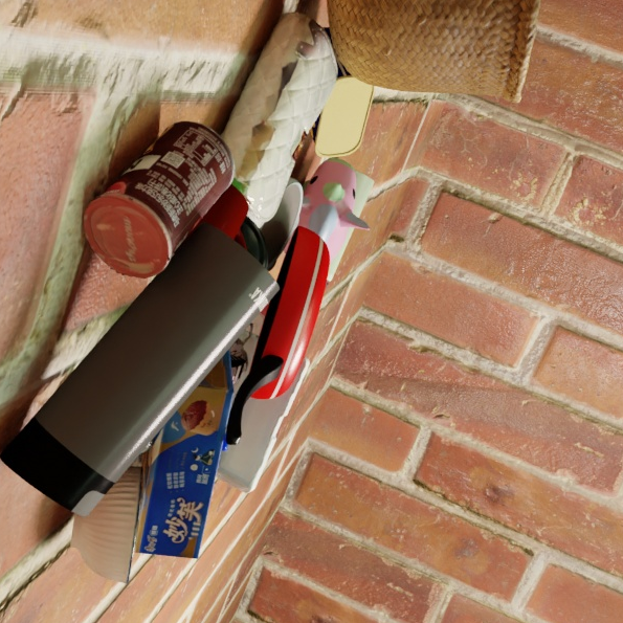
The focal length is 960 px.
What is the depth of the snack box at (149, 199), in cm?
74.0
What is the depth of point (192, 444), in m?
0.968
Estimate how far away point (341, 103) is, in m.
1.061
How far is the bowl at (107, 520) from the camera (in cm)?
97.4
